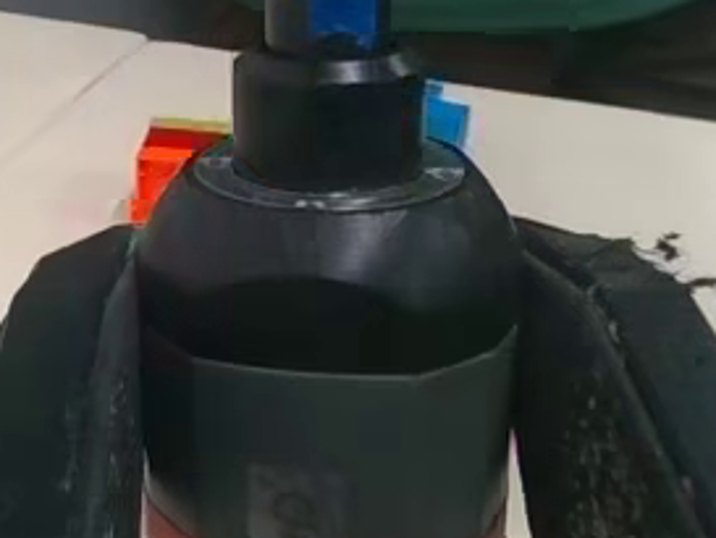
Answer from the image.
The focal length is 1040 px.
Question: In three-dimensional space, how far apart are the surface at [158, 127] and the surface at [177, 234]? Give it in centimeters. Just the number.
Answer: 32.7

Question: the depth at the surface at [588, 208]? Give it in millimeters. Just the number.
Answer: 449

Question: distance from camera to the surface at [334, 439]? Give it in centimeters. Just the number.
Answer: 8.0

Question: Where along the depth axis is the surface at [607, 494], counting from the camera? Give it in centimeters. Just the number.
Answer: 7.3

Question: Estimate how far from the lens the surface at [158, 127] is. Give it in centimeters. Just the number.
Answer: 39.9

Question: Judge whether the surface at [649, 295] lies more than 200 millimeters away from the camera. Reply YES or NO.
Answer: NO.

